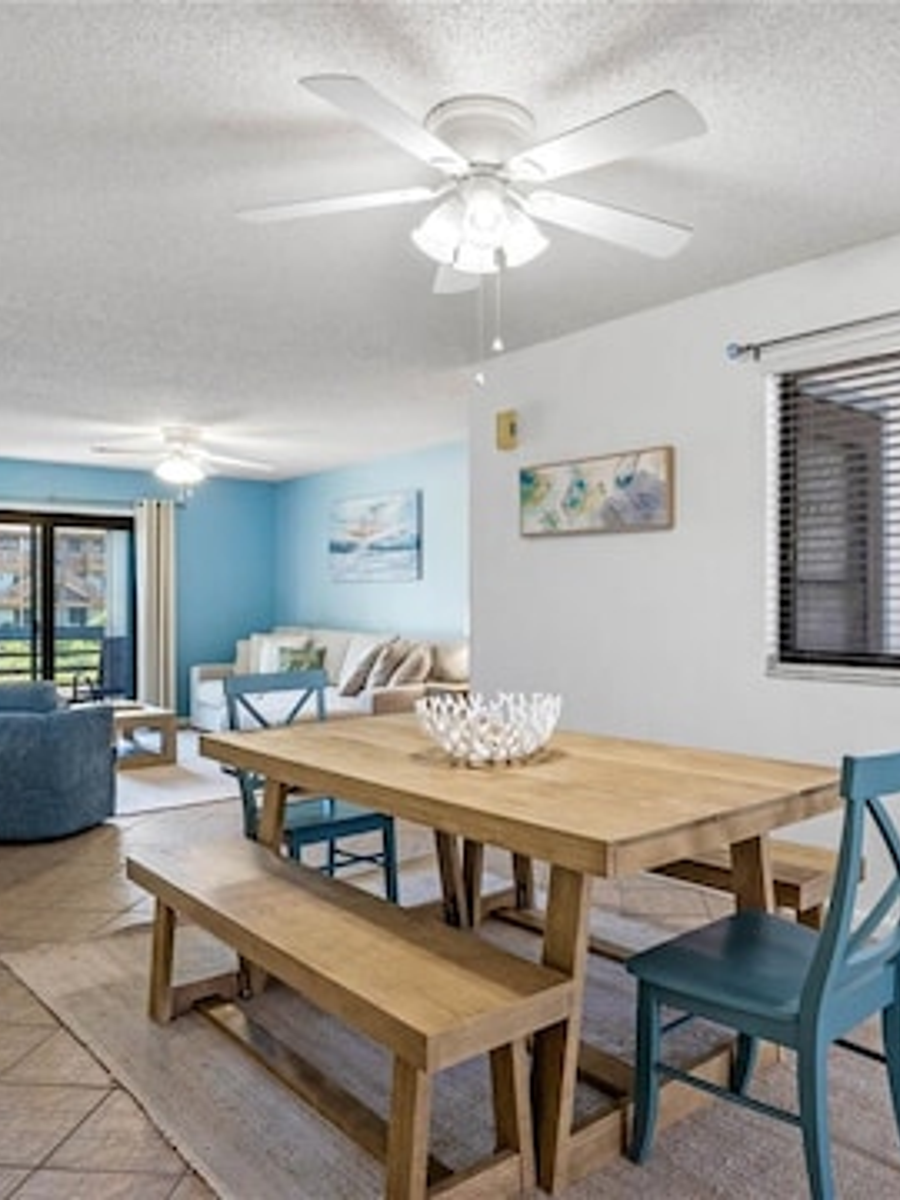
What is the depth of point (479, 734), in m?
2.270
